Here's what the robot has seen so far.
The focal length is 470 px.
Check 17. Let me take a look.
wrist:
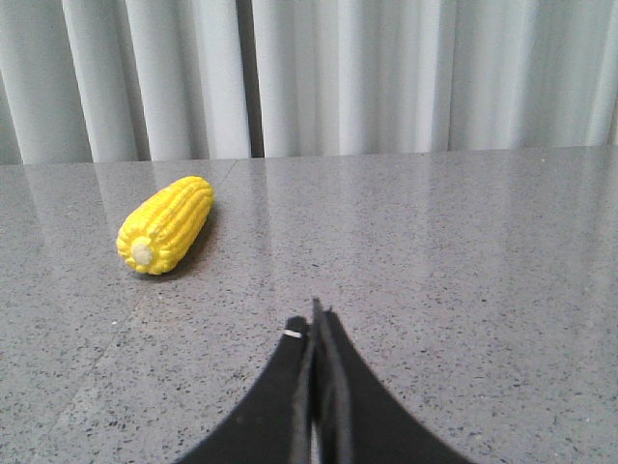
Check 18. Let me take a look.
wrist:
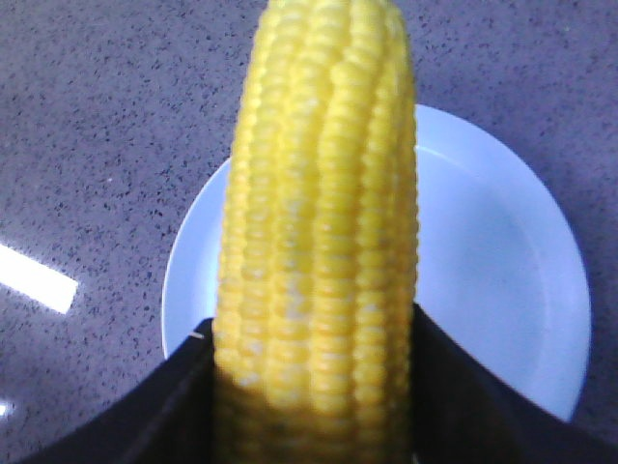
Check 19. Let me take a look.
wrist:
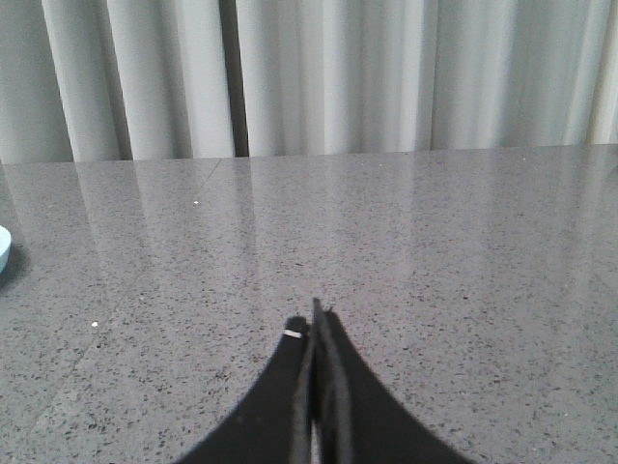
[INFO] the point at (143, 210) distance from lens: 0.506 m.
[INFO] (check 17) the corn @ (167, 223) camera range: 0.360 m.
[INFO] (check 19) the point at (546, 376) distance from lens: 0.246 m.
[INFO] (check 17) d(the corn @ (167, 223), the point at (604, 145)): 0.640 m.
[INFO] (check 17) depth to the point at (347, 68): 0.653 m.
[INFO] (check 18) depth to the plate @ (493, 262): 0.211 m.
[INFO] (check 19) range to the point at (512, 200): 0.492 m.
